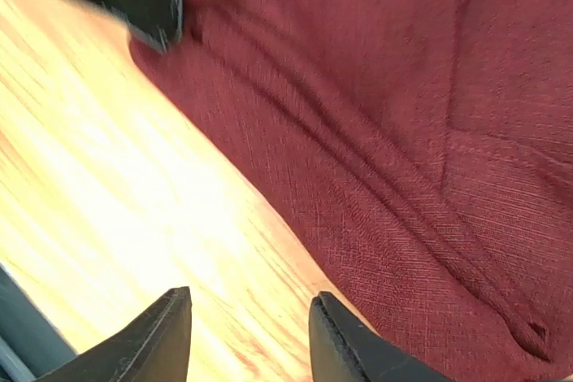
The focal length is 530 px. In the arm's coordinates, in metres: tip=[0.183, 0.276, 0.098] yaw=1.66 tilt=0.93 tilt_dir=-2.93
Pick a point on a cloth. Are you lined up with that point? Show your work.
Cloth: pixel (488, 112)
Going straight down, the gripper lands at: (283, 288)
Offset right in the image ≈ 0.088 m
Offset up in the image ≈ 0.073 m
Image right, in the arm's axes = (cos(yaw), sin(yaw)) = (cos(1.66), sin(1.66)) = (-0.089, 0.996)
Image up, in the arm's axes = (-sin(yaw), cos(yaw)) = (-0.996, -0.089)
Move = offset right × image right + offset up × image up = 0.088 × (-0.089, 0.996) + 0.073 × (-0.996, -0.089) = (-0.081, 0.081) m
New position = tip + move = (0.183, 0.276) + (-0.081, 0.081) = (0.102, 0.357) m
Length of the move = √((-0.081)² + 0.081²) = 0.115 m
Lined up (within 0.02 m)? 0.115 ≥ 0.02, so no
